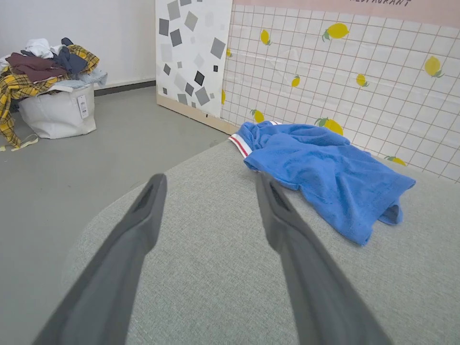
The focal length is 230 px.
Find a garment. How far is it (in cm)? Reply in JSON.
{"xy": [352, 188], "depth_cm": 30.3}
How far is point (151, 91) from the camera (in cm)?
201.7
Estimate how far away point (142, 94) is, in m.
1.965
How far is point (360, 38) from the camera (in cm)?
78.6
